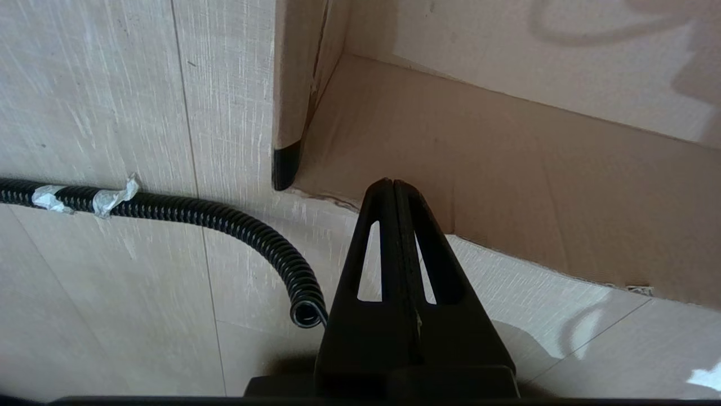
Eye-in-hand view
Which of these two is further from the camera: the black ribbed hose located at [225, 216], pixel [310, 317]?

The black ribbed hose located at [225, 216] is further.

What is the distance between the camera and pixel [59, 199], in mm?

It's about 319 millimetres away.

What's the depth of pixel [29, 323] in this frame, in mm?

I'd estimate 553 millimetres.

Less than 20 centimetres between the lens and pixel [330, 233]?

nope

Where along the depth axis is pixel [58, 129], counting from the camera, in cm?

Roughly 28.9 centimetres.

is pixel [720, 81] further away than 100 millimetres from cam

yep

